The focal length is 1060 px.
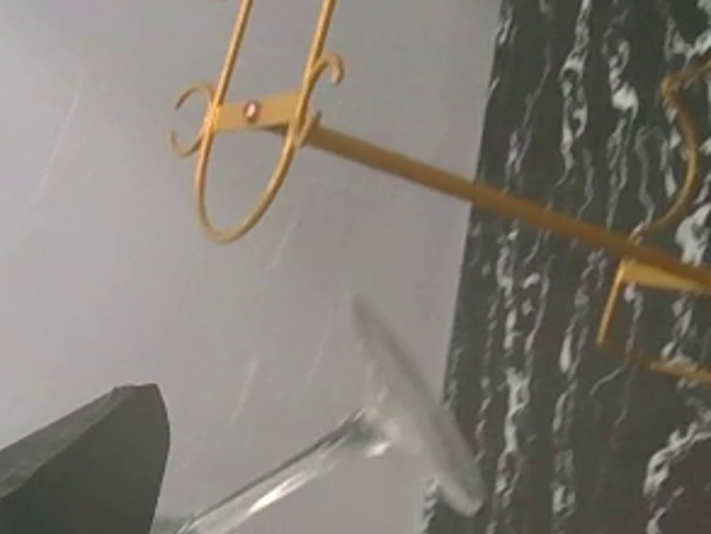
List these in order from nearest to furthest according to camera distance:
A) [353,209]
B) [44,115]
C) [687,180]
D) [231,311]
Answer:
[687,180], [44,115], [231,311], [353,209]

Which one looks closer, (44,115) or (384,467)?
(44,115)

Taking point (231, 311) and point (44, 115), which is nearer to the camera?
point (44, 115)

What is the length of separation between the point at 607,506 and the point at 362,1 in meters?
0.498

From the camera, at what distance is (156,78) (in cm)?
83.3

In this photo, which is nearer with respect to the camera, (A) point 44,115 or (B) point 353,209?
(A) point 44,115

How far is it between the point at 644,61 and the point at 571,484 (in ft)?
0.993

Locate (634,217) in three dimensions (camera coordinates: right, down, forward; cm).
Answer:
(19.2, -3.4, 70.4)

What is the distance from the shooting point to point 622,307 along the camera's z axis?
69.5cm

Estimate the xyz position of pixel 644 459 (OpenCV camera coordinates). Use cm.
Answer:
(18.2, 12.1, 64.3)

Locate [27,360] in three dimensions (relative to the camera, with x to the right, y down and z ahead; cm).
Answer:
(-22.7, 6.6, 76.8)

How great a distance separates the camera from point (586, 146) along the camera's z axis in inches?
30.33

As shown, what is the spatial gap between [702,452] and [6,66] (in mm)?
546

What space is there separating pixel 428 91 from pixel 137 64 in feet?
0.874

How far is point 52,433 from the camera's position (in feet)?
0.407

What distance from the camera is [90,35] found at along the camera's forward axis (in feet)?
2.661

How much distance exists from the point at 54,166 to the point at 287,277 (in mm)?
199

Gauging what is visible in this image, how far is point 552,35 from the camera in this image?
849mm

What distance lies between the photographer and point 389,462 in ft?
2.942

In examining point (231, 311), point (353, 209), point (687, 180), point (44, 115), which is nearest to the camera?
point (687, 180)

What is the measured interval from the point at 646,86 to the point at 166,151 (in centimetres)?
36.7

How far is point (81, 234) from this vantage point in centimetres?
79.5

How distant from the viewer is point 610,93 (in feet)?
2.502
